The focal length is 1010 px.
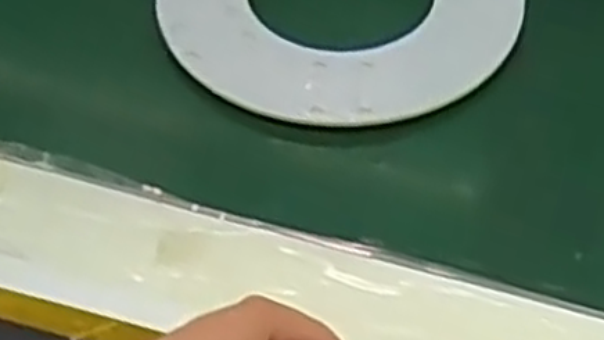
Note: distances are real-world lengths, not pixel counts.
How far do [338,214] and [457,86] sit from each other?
96 millimetres

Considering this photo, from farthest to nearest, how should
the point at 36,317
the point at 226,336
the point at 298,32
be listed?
the point at 298,32
the point at 36,317
the point at 226,336

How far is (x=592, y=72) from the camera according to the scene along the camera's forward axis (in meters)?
0.51

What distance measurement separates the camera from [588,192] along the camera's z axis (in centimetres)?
47.7

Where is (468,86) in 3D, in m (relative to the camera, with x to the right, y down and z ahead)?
(0.085, -0.042, 0.507)

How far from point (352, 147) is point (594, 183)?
11.9cm

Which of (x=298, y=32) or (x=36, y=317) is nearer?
(x=36, y=317)

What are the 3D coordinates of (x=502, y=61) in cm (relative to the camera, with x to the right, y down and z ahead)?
(10.4, -5.6, 51.6)

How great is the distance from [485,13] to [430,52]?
0.144 ft

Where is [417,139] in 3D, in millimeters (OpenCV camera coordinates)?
(56, -15, 489)

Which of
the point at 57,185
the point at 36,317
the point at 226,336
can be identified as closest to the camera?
the point at 226,336

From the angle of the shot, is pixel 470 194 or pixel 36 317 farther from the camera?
pixel 470 194

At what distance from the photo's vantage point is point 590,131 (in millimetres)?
496

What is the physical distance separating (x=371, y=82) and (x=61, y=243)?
16.6cm

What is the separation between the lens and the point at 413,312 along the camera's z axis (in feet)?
1.40

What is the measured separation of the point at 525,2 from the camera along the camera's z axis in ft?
1.77

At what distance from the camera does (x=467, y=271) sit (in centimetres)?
44.8

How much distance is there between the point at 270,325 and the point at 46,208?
0.16 m

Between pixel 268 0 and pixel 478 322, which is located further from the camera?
pixel 268 0

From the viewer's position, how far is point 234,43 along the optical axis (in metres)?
0.52

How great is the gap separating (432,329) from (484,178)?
0.293 ft

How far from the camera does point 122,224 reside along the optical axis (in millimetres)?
454

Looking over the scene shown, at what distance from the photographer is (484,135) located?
1.616 feet
